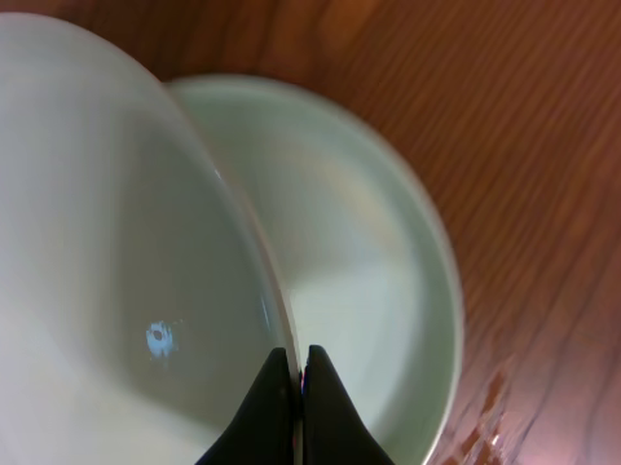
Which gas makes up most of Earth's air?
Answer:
Nitrogen
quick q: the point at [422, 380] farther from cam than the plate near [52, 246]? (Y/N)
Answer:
Y
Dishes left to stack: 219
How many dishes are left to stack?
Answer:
There are 219 dishes left to stack.
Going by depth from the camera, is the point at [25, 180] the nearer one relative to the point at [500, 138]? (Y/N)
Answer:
Y
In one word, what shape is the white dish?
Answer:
Round
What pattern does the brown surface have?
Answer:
Wood grain
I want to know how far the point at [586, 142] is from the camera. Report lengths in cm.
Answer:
16.8 cm
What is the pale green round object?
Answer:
A plate or shallow bowl
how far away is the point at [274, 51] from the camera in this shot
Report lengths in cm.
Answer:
18.5 cm
